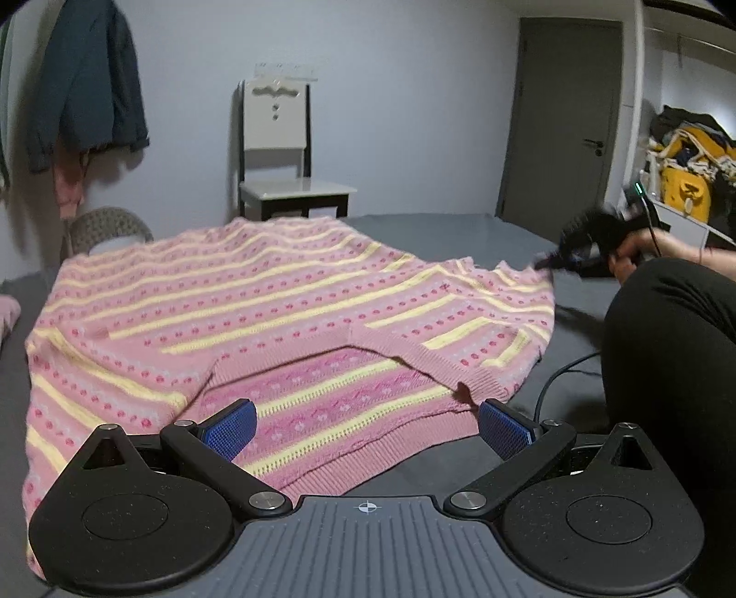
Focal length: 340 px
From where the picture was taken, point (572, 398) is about 10.3 inches away.
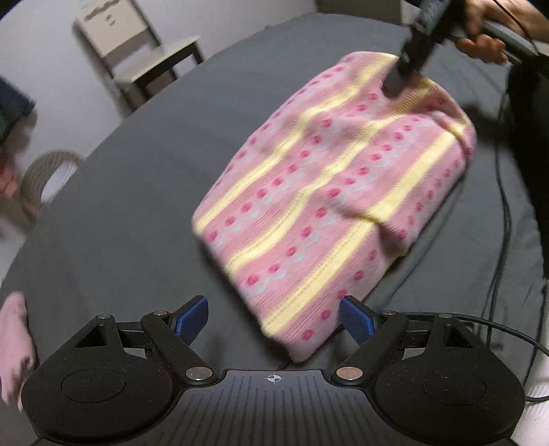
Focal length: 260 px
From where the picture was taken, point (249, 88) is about 18.0 inches away.
